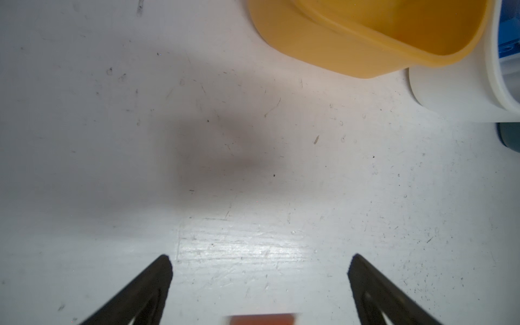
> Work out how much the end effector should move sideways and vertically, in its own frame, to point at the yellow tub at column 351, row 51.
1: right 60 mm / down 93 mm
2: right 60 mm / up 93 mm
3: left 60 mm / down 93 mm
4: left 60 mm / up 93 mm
2
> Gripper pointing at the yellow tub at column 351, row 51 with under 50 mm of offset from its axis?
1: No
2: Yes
1
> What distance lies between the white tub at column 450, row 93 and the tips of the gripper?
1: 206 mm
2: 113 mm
1
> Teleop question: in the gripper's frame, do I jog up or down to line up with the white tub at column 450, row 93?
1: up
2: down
1
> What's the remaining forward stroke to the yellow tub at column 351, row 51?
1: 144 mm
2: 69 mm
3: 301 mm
2
